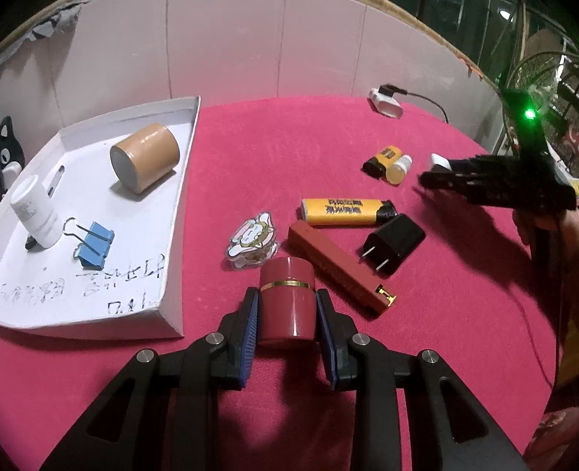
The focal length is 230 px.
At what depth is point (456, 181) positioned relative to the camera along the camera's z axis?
178 millimetres

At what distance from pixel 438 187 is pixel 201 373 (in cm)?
24.9

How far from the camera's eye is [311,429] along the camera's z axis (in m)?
0.086

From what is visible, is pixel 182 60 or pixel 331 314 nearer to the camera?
pixel 331 314

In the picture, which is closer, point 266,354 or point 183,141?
point 266,354

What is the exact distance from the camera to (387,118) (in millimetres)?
383

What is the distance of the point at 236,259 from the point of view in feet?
0.450

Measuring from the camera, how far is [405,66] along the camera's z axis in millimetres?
448

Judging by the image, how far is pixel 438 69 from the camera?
0.497 metres

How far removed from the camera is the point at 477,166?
19.7 centimetres

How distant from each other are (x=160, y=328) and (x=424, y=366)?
11.2 centimetres

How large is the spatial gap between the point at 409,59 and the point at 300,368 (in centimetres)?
71.5

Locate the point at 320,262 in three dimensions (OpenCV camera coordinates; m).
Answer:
(0.019, 0.016, 0.142)

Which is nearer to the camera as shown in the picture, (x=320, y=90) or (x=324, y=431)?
(x=324, y=431)

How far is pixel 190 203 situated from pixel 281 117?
212mm

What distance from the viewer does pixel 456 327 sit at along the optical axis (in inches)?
4.95

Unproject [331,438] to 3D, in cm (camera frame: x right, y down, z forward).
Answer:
(2.2, 10.1, 8.2)
